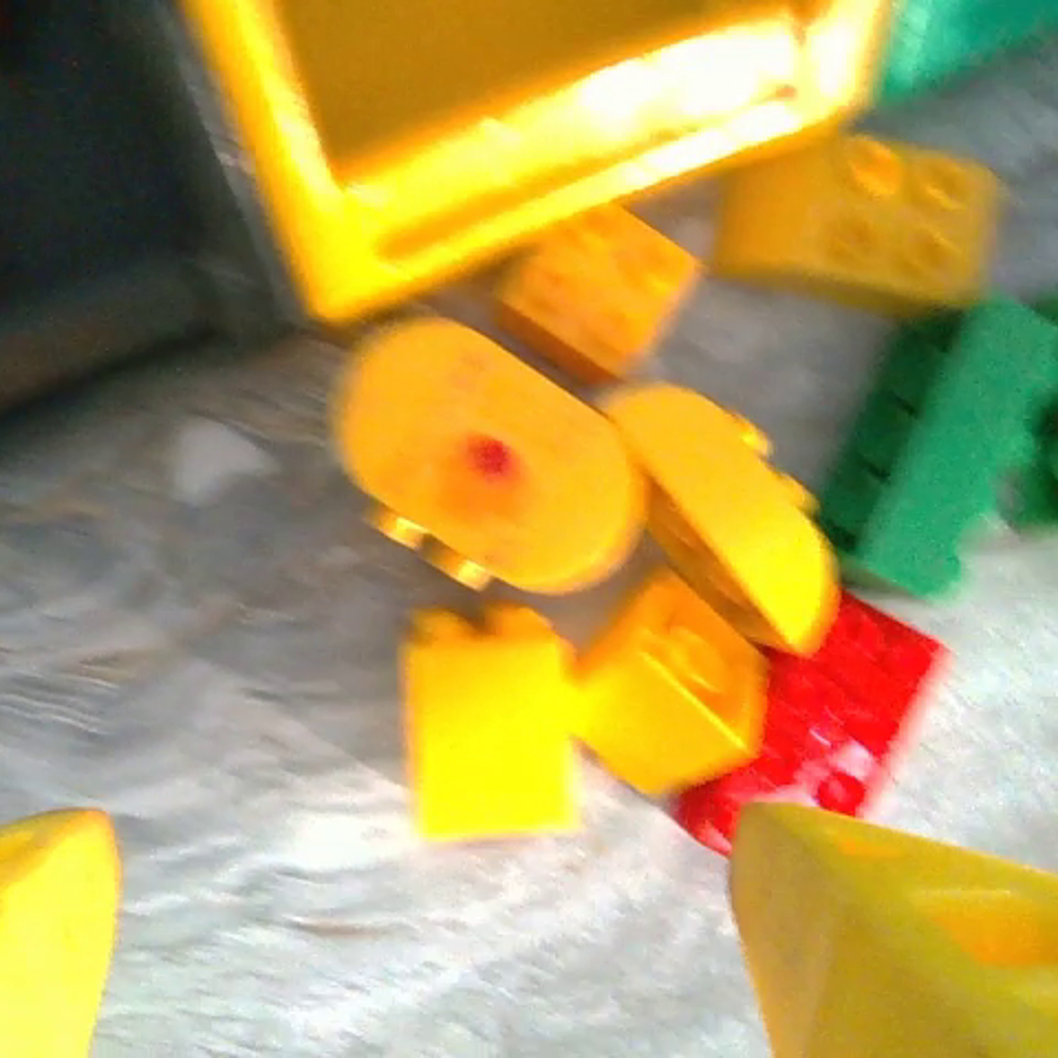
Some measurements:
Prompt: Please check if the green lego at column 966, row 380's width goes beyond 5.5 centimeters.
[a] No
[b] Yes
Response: a

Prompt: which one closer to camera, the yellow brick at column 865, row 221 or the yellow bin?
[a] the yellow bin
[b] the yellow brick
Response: a

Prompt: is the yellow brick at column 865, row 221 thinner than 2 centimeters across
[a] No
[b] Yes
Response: a

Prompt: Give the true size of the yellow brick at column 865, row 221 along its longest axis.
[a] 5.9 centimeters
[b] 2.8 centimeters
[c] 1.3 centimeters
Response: a

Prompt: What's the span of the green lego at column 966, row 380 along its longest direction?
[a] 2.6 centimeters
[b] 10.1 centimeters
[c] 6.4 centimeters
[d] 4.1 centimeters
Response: c

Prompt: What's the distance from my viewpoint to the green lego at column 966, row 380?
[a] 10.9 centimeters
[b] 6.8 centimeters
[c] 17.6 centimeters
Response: c

